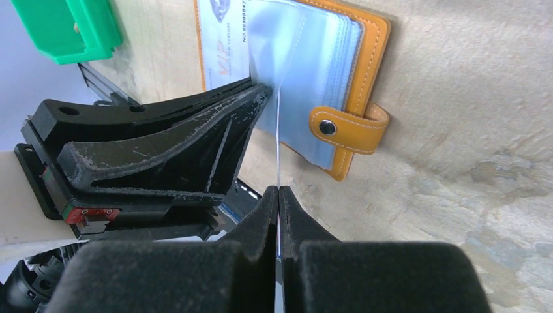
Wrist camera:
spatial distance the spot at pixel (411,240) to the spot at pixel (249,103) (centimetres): 13.5
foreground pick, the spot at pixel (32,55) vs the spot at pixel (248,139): spot at pixel (248,139)
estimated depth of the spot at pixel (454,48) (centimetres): 11.3
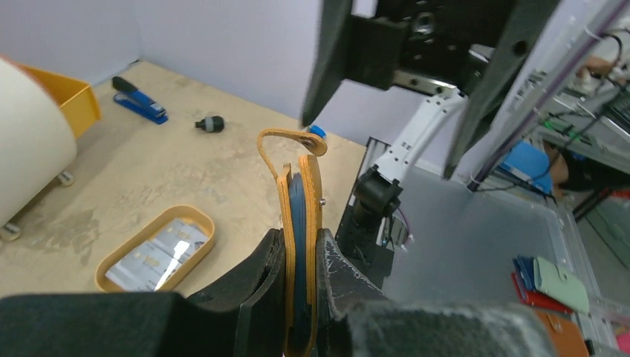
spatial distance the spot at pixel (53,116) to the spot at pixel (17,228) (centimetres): 19.6
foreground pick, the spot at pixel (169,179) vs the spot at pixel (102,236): spot at pixel (102,236)
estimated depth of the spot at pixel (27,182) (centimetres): 47.2
